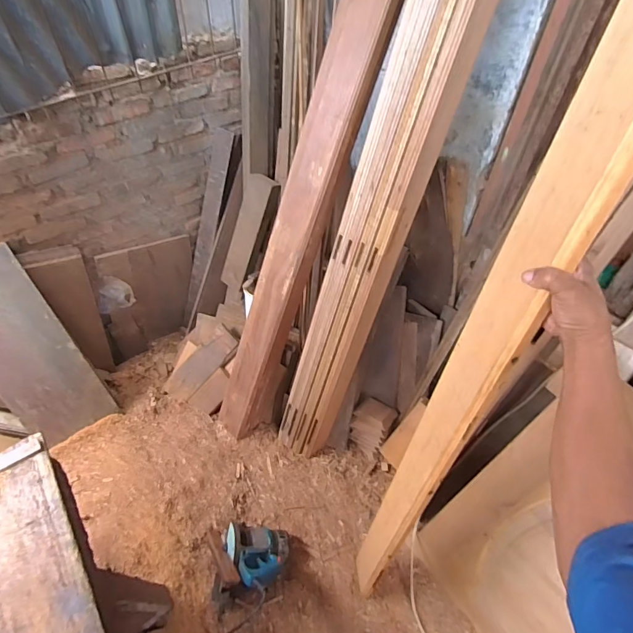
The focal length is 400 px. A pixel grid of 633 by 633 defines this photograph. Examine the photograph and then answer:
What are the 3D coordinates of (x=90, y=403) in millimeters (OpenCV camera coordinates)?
(-854, 330, 1515)

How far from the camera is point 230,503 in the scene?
1.393 m

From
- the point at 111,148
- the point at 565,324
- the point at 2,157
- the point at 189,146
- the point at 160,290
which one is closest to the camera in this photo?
the point at 565,324

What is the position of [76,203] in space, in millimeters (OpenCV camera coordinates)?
(-874, -410, 1459)

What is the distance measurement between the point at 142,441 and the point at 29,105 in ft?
3.792

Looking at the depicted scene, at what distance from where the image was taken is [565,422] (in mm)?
442

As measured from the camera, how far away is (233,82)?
1.546 meters

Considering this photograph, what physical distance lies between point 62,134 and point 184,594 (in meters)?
1.478

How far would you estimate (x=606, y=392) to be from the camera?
42.8cm

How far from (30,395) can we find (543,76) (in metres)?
1.852

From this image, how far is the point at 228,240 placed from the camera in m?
1.762

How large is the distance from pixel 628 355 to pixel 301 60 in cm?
128.8

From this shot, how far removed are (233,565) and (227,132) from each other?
1544mm

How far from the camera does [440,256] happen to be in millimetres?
1489

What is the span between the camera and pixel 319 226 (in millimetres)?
1161

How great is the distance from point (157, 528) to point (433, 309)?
1.240m

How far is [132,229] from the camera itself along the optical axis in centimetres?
165.7

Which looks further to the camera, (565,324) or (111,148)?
(111,148)

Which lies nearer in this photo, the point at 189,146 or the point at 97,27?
the point at 97,27

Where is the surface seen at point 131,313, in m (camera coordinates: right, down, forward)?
(-0.834, -0.015, 1.805)

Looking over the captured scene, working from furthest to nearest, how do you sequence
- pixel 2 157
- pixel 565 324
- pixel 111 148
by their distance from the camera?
pixel 111 148
pixel 2 157
pixel 565 324

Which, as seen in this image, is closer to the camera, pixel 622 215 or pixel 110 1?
pixel 622 215

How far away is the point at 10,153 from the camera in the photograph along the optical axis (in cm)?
123.5
